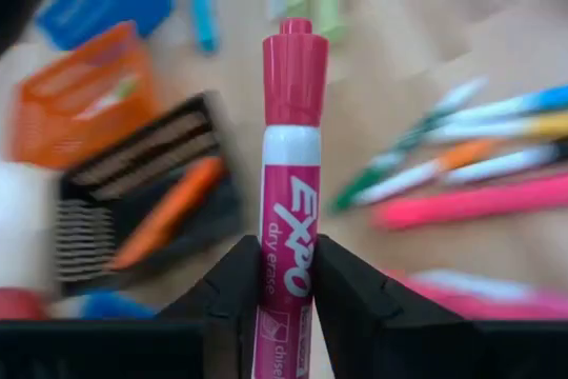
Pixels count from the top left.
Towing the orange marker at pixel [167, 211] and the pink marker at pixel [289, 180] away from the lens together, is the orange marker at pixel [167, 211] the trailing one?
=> no
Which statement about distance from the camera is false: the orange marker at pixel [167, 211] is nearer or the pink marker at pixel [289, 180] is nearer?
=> the orange marker is nearer
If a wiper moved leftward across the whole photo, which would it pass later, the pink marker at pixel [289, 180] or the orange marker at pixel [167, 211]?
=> the orange marker
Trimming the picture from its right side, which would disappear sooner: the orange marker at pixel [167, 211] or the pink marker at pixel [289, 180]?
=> the pink marker
